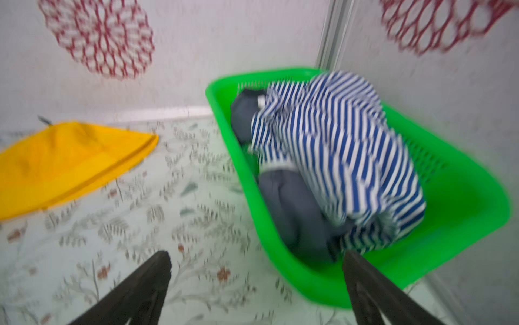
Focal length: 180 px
The distance from the fingertips to the yellow bucket hat at (x=62, y=163) is 390 millimeters.
Centering the tool tip on the green basket at (x=467, y=210) calls for a sideways translation of 224 millimeters to the right.
Ignoring sideways offset, the green basket at (x=467, y=210) is ahead of the fingertips along the gripper's axis by 90 millimeters.
